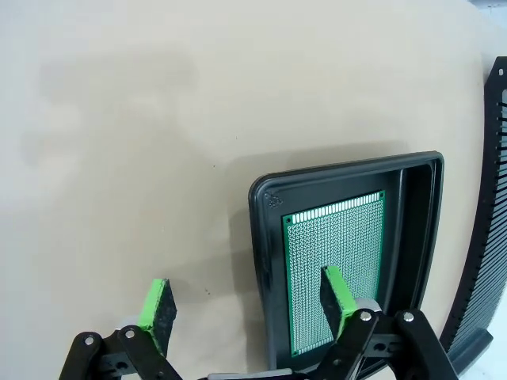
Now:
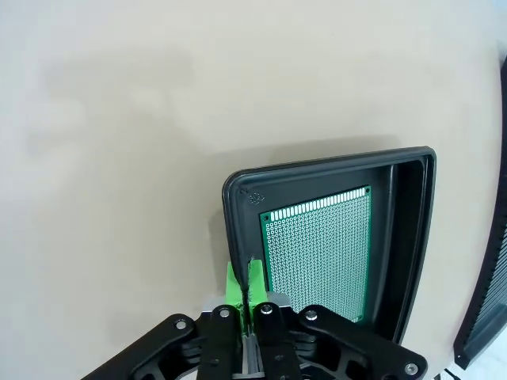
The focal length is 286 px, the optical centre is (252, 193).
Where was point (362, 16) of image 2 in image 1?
[300, 28]
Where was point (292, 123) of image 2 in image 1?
[203, 159]
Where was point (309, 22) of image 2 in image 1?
[228, 40]
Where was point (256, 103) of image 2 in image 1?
[159, 138]
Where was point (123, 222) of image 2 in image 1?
[36, 259]
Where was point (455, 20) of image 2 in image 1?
[429, 29]
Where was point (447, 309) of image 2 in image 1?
hidden
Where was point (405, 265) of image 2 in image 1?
moved
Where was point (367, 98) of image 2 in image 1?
[301, 125]
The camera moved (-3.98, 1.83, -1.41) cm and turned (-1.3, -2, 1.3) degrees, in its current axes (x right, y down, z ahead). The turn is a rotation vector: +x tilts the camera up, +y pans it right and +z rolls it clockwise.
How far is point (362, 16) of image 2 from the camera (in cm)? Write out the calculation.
Match in image 1: (300, 28)
Lens distortion: too large to triangulate
Depth by eye ≈ 14.3 cm
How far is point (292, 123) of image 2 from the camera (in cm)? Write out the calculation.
Match in image 1: (203, 159)
Lens distortion: small
Without the rotation = (203, 159) rotated by (1.3, 2, -1.3) degrees = (212, 154)
Parallax in x = 212 - 292 = -80 px
Pixels from centre = 212 - 252 = -40 px
Depth = (focal length * move right - pixels from centre * move ahead) / parallax = (286 * (-3.98) - (-40) * (-1.41)) / (-80) = (-1138.28 - 56.4) / (-80) = -1194.68 / (-80) = 14.9 cm
